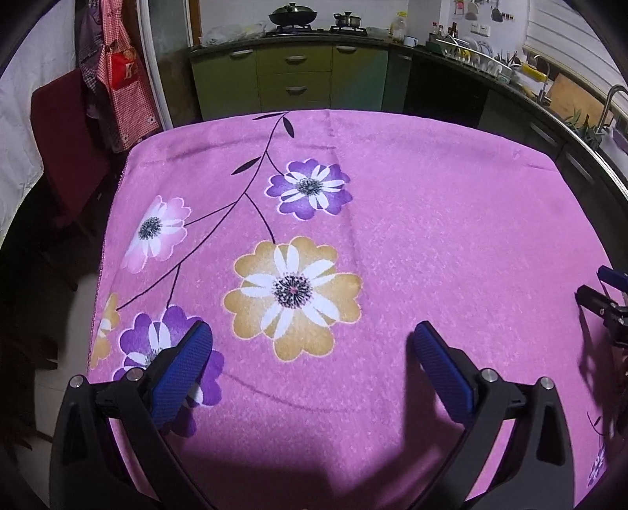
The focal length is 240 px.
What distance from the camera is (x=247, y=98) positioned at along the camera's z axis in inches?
50.10

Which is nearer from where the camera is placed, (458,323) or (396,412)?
(396,412)

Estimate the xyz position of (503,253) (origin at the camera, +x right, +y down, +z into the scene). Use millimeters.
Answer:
(146, -3, 143)

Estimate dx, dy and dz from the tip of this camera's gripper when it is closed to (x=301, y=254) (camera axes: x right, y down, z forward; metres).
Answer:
(-0.006, -0.036, 0.012)

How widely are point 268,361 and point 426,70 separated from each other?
4.937 ft

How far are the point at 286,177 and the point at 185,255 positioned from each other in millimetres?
96

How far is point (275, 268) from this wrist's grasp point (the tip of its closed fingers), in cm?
3.6

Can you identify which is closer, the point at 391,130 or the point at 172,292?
the point at 172,292

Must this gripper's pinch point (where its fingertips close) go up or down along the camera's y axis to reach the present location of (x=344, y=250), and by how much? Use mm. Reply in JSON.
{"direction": "up", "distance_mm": 39}

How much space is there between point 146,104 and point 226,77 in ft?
2.158

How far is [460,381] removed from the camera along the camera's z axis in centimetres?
6.4

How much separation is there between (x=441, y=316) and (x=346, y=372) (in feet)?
0.201

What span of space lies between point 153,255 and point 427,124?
0.297m

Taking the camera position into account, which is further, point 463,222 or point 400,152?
point 400,152

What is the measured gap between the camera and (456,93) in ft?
2.632

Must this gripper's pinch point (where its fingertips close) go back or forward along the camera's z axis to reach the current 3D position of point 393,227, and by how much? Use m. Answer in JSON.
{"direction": "forward", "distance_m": 0.024}

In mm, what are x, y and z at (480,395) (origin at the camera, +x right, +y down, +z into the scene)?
(56, 46, 56)

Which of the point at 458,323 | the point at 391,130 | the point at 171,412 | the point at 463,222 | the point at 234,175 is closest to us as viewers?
the point at 171,412

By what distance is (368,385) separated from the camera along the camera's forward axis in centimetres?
10.0

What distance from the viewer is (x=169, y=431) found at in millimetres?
81

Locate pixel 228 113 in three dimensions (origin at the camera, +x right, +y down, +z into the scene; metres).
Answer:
(-0.559, -0.955, 1.330)

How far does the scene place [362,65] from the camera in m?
1.209

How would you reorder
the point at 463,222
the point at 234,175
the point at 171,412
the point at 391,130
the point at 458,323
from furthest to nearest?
the point at 391,130 > the point at 234,175 > the point at 463,222 > the point at 458,323 > the point at 171,412

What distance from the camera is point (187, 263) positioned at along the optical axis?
0.453 ft

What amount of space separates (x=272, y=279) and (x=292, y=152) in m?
0.122

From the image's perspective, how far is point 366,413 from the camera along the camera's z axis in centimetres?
9.2

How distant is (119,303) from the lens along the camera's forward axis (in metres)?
0.120
